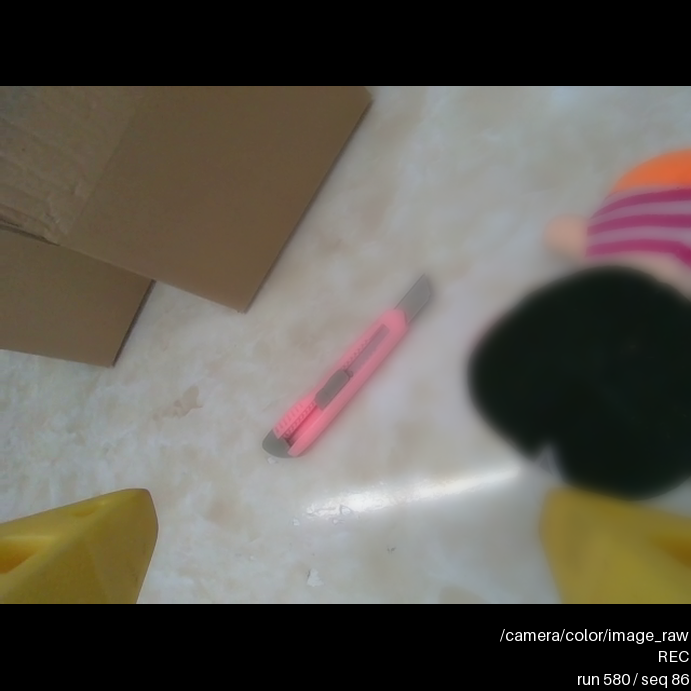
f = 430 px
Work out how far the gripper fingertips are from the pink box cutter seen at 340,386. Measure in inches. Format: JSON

{"estimate_in": 9.0}

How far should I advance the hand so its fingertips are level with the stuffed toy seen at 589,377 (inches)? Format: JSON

{"estimate_in": 3.0}

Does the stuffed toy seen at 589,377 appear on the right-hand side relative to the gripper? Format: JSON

{"estimate": true}

